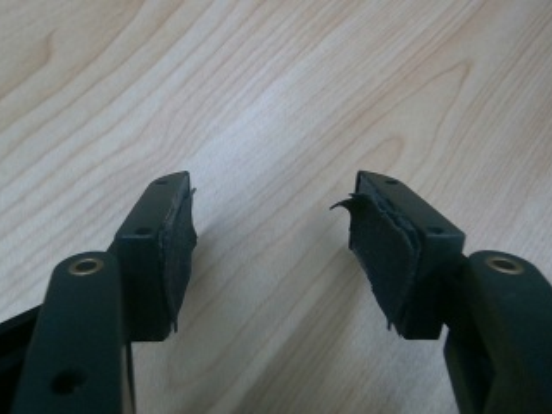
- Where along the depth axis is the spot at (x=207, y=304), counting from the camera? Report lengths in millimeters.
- approximately 102 millimeters
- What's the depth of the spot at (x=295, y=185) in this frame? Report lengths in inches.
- approximately 4.7 inches
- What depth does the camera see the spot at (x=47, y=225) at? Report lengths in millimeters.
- approximately 108 millimeters
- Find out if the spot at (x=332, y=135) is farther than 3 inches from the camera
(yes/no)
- yes
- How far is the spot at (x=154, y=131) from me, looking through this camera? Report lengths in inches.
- approximately 4.9 inches
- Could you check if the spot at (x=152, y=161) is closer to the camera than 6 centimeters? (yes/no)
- no
